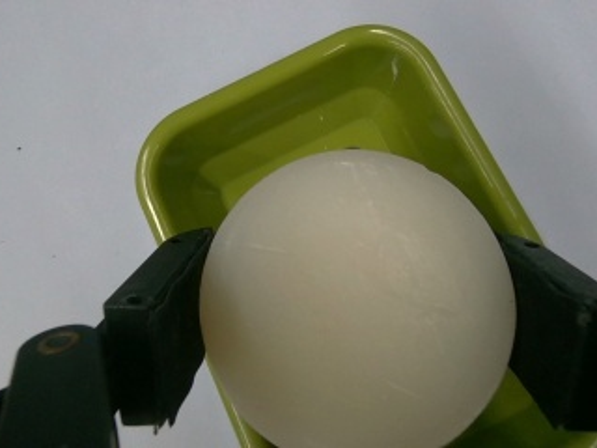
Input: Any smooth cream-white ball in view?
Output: yes
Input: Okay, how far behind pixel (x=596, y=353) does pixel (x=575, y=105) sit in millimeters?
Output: 78 mm
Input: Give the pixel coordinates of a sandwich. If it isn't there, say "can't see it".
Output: can't see it
